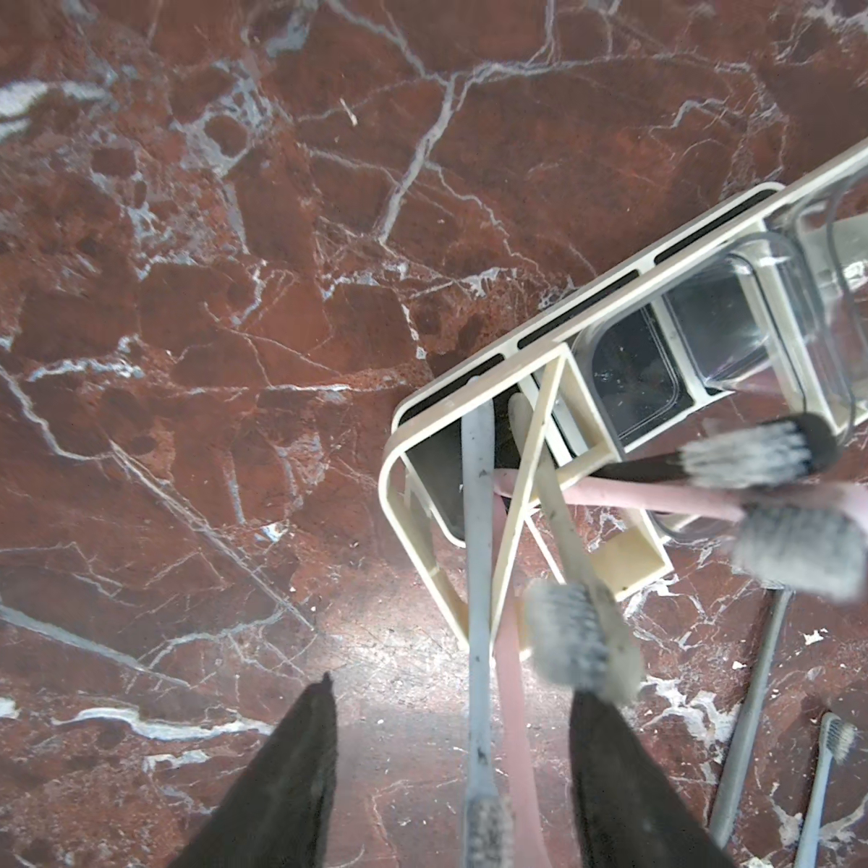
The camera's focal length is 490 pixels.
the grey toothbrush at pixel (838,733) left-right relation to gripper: right
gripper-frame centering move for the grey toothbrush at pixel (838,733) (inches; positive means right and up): [9.4, -8.0]
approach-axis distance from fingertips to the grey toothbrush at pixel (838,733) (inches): 5.0
